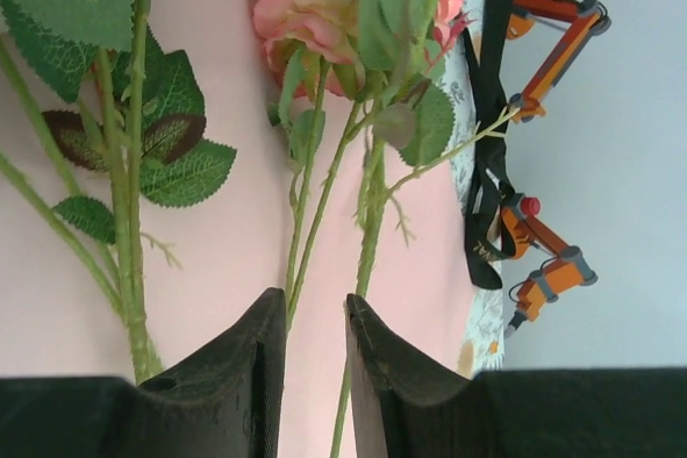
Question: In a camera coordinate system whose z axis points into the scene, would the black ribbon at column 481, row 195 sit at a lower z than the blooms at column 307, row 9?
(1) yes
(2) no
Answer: 2

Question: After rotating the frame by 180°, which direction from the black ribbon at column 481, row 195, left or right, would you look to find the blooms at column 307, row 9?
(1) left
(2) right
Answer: 2

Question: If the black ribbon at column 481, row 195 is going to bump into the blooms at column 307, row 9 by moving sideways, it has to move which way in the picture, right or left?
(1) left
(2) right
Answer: 1

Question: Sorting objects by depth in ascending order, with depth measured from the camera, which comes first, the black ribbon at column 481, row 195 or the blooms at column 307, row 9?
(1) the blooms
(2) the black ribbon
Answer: 1

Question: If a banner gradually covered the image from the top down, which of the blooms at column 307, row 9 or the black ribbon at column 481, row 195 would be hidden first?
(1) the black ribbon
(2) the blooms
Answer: 2

